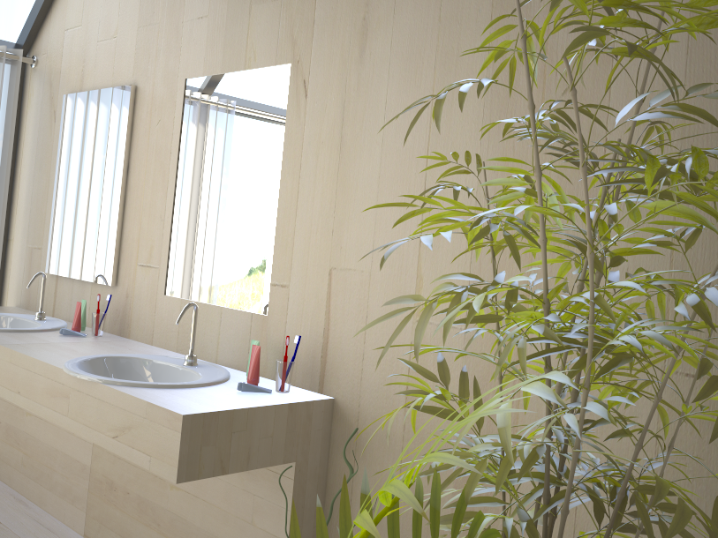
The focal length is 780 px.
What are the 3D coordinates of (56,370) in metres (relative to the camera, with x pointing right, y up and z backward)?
(-0.97, -0.32, -2.57)

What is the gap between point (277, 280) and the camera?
104 inches

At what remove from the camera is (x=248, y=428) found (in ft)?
7.21

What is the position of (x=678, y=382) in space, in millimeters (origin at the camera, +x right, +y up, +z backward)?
(687, -244, -1670)

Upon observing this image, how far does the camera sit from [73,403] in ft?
8.10

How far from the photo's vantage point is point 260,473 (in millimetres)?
2442

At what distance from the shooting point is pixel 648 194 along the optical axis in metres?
1.05

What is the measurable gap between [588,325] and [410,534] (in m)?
1.30

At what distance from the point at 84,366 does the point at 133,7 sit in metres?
1.67

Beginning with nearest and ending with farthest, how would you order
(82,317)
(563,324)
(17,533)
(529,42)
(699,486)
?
(563,324) → (529,42) → (699,486) → (17,533) → (82,317)

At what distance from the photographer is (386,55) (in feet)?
7.63

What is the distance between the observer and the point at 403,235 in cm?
225

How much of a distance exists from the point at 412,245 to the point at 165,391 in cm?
84

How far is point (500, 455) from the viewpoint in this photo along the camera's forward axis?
1.32 meters

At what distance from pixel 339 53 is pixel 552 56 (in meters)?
0.80

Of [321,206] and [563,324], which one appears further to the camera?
[321,206]

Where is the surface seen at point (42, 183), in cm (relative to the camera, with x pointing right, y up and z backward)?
(-159, 44, -398)

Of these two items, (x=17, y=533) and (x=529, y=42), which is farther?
(x=17, y=533)

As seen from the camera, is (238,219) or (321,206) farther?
(238,219)

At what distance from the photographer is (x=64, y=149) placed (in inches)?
149

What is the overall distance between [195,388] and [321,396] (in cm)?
38

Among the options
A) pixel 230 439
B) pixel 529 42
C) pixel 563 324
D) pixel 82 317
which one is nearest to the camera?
pixel 563 324

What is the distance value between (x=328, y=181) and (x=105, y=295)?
1.46 meters
